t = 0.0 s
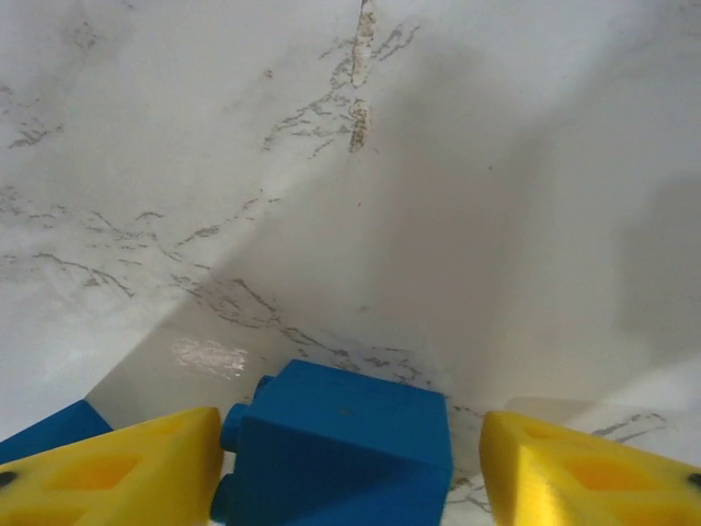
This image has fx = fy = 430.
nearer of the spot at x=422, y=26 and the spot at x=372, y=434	The spot at x=372, y=434.
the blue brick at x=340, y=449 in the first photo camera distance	7.1 centimeters.
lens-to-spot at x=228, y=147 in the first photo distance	10.5 centimeters.
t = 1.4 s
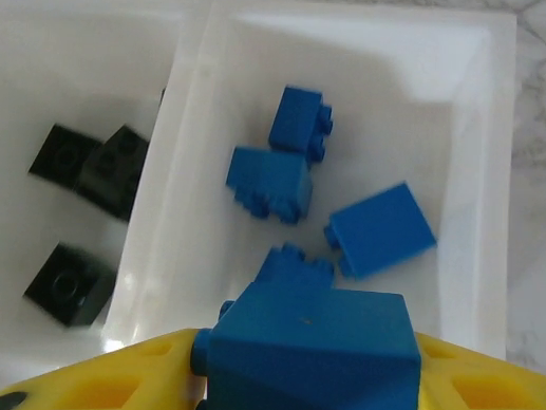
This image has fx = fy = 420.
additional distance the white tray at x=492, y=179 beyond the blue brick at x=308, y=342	6.1 centimeters.
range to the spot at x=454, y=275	15.4 centimeters.
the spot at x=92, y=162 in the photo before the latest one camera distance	11.1 centimeters.
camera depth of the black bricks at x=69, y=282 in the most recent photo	21.4 centimeters.
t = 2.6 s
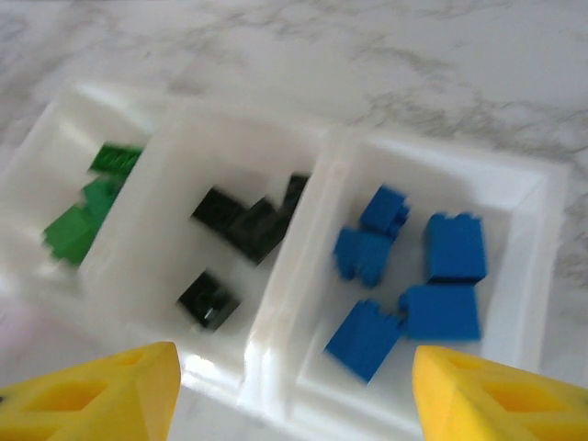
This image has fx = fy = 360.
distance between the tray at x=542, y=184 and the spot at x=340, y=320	14.7 centimeters.
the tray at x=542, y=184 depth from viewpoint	18.9 centimeters.
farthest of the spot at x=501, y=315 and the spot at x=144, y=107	The spot at x=144, y=107.
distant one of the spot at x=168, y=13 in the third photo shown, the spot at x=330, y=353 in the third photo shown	The spot at x=168, y=13 in the third photo shown.
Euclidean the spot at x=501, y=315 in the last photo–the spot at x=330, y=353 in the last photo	9.7 centimeters.
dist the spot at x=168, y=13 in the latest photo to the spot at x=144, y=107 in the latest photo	21.9 centimeters.
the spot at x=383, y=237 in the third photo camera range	22.2 centimeters.
